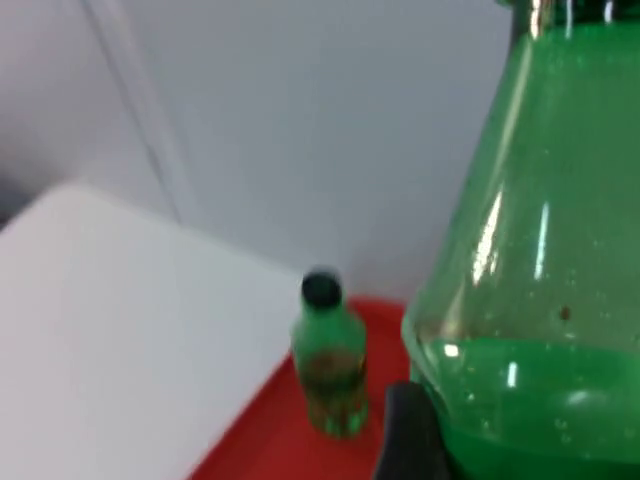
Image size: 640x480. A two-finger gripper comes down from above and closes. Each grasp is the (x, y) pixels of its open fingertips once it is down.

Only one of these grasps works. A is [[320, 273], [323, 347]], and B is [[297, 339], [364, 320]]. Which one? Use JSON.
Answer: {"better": "A", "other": "slips"}

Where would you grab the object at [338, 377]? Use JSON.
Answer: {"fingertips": [[287, 315], [361, 311]]}

